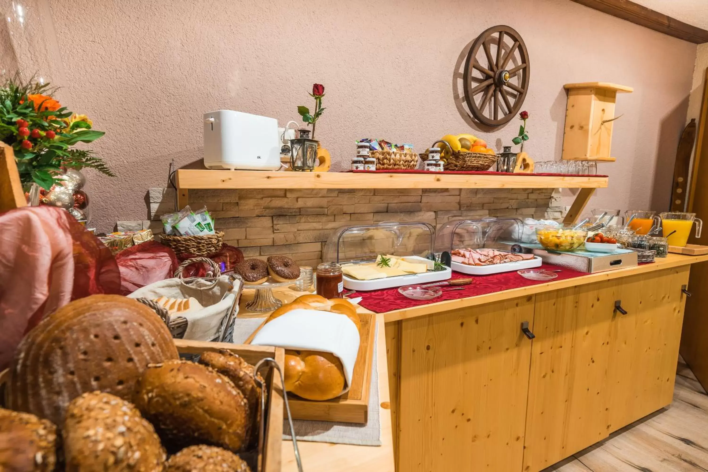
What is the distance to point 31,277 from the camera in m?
0.55

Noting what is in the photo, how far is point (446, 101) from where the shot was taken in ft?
7.13

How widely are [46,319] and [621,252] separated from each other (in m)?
2.33

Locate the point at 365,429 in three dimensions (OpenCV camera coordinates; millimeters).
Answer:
(20, 350, 692)

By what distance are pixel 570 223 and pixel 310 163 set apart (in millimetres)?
2085

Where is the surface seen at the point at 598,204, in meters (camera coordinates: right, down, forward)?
(1.86, -0.24, 2.90)

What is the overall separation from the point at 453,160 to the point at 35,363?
179cm

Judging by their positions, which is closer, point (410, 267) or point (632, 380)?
point (410, 267)

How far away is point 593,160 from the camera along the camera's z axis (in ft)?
8.57

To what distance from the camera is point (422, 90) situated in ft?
6.84

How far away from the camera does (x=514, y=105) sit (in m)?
2.38

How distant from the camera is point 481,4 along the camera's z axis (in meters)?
2.21

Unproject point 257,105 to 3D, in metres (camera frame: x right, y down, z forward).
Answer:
(-0.43, -0.58, 1.69)

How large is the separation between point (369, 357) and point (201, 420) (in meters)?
0.51

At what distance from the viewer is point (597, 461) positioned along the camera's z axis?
6.54 feet

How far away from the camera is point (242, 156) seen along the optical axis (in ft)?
4.29

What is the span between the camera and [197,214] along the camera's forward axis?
1312mm

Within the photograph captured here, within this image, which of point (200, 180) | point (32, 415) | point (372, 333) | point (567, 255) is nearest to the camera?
point (32, 415)

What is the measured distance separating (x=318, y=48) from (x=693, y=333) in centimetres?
331

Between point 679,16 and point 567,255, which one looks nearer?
point 567,255

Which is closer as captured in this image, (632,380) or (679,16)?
(632,380)

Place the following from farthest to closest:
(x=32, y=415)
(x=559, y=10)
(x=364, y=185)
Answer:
(x=559, y=10) → (x=364, y=185) → (x=32, y=415)

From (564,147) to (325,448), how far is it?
2.67 m
